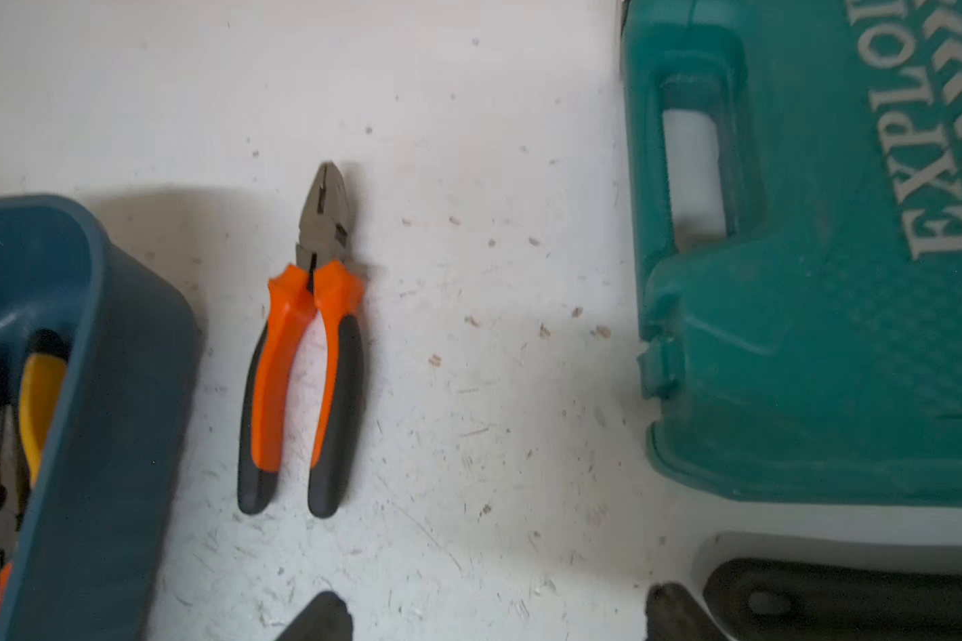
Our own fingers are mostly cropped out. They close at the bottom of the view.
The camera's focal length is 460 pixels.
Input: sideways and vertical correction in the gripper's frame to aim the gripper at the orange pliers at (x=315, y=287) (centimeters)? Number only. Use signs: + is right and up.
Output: (-8.7, 2.2)
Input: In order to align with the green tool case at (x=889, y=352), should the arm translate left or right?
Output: right
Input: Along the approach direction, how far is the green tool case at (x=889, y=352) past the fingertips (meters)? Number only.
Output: 0.060
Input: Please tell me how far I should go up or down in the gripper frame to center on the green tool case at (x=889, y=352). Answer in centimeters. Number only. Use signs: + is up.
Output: 3.0
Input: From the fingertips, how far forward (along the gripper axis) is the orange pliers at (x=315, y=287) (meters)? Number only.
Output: 0.142
